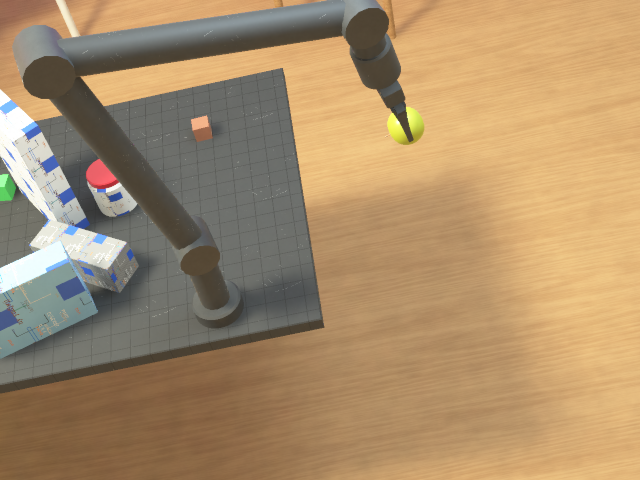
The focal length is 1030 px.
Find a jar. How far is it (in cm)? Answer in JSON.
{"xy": [108, 191], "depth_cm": 205.0}
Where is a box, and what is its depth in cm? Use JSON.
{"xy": [36, 166], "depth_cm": 194.5}
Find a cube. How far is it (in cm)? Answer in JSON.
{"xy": [201, 128], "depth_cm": 219.1}
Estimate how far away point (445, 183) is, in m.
2.92
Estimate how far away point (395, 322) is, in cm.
264.1
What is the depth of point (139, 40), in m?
1.42
